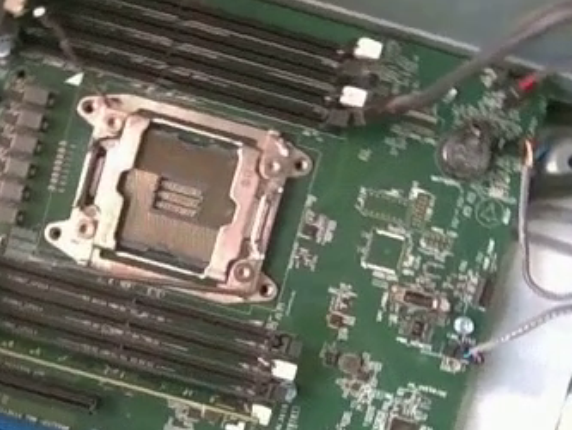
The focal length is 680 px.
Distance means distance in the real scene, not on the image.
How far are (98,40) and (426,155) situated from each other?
0.488 feet

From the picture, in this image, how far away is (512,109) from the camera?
12.21 inches

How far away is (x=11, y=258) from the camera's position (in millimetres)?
275

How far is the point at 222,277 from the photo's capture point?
28.5 cm

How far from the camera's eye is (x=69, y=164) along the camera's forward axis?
0.931ft

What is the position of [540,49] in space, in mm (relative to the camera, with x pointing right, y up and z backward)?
(99, 65, -291)

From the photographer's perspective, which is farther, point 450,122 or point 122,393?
point 450,122

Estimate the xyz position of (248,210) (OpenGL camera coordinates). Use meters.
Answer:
(-0.016, 0.002, -0.288)

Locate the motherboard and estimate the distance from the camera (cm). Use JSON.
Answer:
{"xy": [155, 258], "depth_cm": 28.4}

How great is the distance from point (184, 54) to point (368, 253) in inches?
4.54

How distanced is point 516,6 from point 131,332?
193mm

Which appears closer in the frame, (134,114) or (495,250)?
(134,114)

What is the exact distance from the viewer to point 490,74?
31.2 centimetres

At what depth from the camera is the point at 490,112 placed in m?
0.311

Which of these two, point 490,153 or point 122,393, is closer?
point 122,393

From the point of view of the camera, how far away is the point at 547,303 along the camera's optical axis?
1.046 ft

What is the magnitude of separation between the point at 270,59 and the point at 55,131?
9.6 centimetres

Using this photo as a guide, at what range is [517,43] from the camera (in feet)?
0.763
